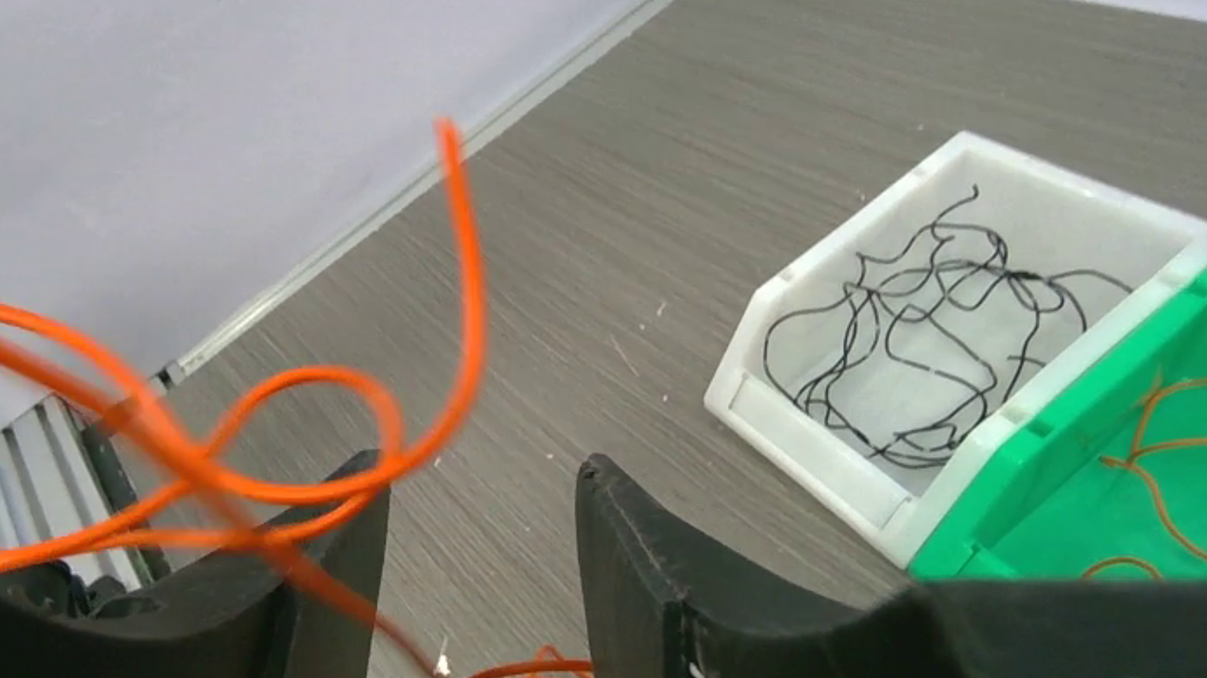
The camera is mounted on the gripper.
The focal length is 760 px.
Input: Measure the white rectangular plastic bin at x=956, y=303 for me, longest side. [metres] Number only.
Output: 0.188
Input: For this image, determine the depth of the white rectangular plastic bin at x=956, y=303. [metres] Number only.
Output: 0.399
